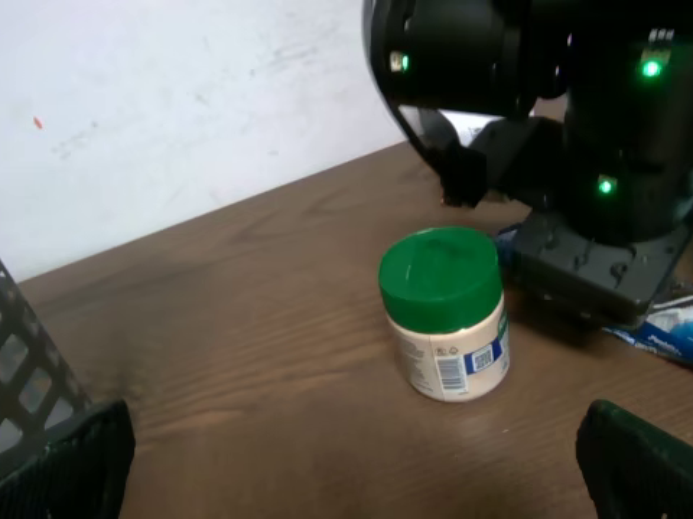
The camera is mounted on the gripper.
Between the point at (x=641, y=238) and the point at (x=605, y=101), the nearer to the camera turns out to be the point at (x=605, y=101).
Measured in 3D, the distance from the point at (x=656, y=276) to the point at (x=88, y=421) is 221 mm.
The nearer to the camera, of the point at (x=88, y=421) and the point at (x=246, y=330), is the point at (x=88, y=421).
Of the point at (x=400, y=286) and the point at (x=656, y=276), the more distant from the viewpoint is the point at (x=400, y=286).
